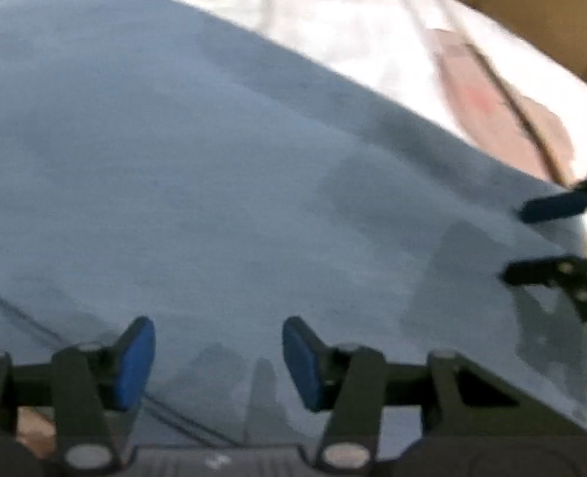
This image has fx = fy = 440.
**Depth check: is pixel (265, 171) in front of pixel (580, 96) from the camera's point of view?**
Yes.

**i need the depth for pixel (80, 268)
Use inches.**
6.8 inches.

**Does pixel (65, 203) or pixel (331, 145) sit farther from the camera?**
Pixel (331, 145).

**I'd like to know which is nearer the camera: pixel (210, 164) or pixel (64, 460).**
Pixel (64, 460).

